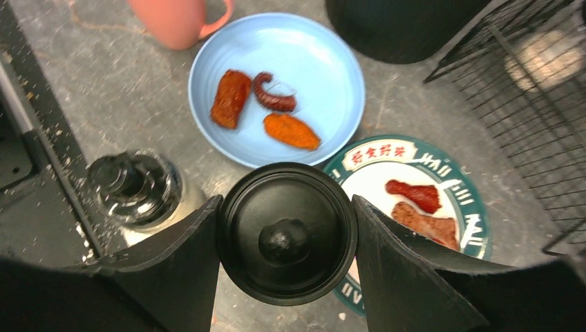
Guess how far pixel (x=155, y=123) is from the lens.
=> Its depth is about 340 millimetres.
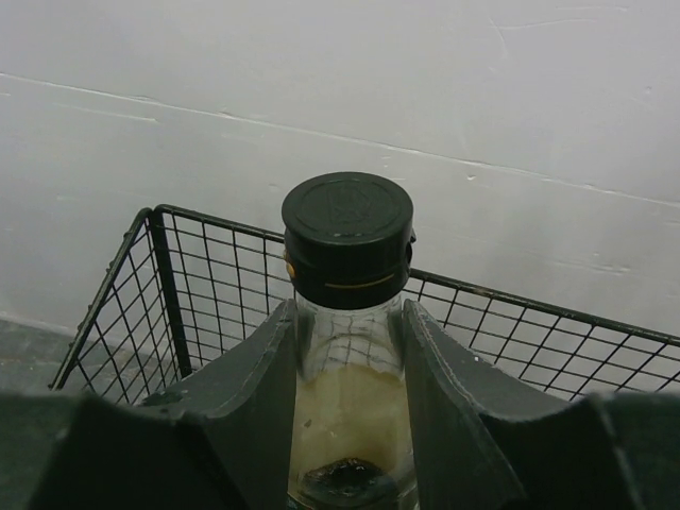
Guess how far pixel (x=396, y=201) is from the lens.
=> Its depth is about 112 millimetres.
